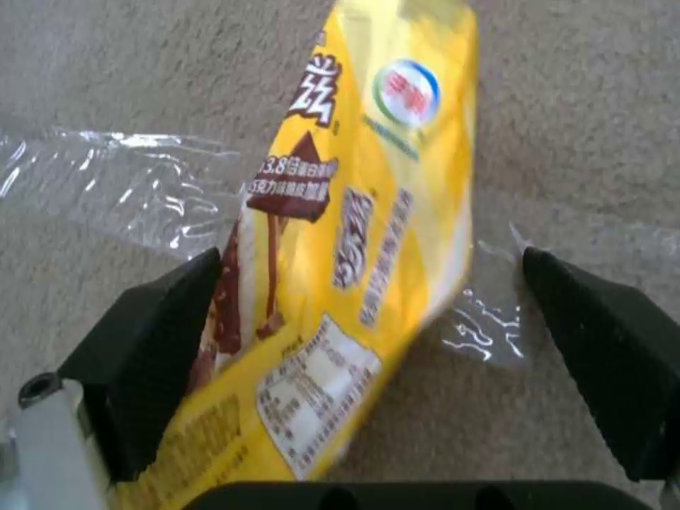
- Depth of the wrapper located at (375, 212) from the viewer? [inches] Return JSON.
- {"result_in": 4.3}
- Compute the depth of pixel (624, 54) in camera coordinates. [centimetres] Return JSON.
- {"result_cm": 12.5}
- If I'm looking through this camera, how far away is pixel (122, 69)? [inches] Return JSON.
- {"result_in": 6.7}
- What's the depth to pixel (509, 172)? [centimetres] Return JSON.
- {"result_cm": 12.5}
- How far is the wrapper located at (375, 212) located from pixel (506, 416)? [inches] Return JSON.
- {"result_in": 2.5}
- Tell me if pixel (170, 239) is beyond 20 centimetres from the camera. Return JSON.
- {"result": false}
